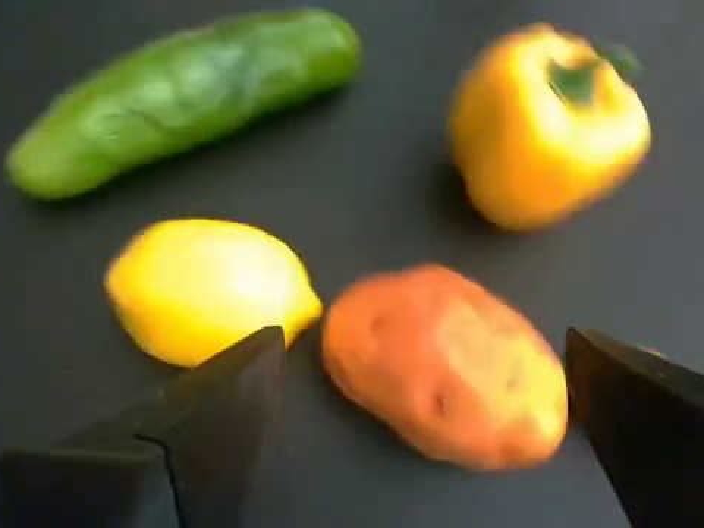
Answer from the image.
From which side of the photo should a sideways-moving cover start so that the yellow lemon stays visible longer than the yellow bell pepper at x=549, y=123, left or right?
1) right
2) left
1) right
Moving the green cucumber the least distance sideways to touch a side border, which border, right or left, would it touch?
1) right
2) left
2) left
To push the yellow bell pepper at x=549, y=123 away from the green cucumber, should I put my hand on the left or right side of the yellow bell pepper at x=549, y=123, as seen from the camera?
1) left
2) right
1) left
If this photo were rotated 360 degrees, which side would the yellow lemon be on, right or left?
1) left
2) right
1) left
